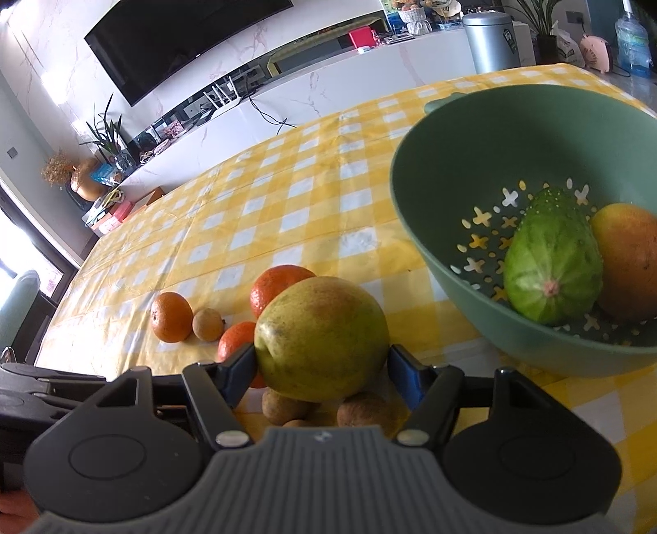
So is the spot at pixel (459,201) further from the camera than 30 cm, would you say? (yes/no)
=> no
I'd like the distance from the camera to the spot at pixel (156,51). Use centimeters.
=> 126.5 cm
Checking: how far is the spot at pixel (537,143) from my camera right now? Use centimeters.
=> 17.0 cm
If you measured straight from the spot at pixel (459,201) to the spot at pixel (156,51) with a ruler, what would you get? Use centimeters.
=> 200.5 cm
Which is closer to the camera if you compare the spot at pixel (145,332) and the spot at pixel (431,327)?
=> the spot at pixel (431,327)
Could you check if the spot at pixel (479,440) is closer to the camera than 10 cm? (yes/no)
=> yes
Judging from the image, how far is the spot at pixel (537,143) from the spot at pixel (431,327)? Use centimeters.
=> 15.8 cm
